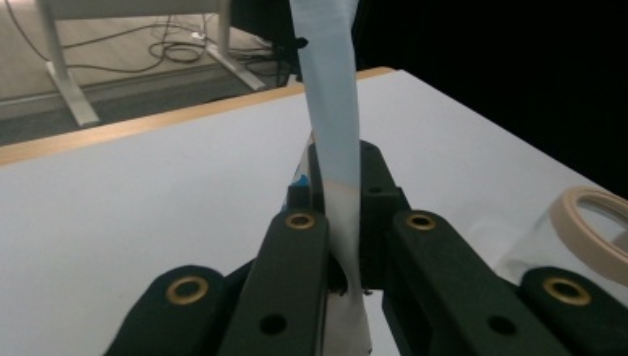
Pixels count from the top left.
[request] Estimate how far the spot at pixel (421, 151) lies from the spot at pixel (230, 59) in the physical scene.
[reply] 1751 millimetres.
[request] How far back from the spot at pixel (345, 120) is the spot at pixel (230, 59) along the optical axis?
[reply] 1864 millimetres.
[request] Verify: the spot at pixel (394, 222) has smaller depth from the camera than the spot at pixel (421, 151).
[reply] Yes.
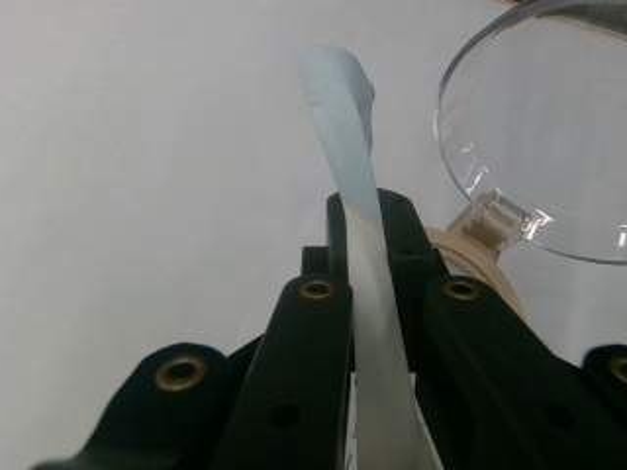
[request] Estimate how far the spot at pixel (292, 73) lies from the spot at pixel (59, 169) in the physical scene.
[reply] 159 millimetres.
[request] Verify: the spot at pixel (553, 96) has smaller depth from the camera than the spot at pixel (30, 388).
[reply] No.
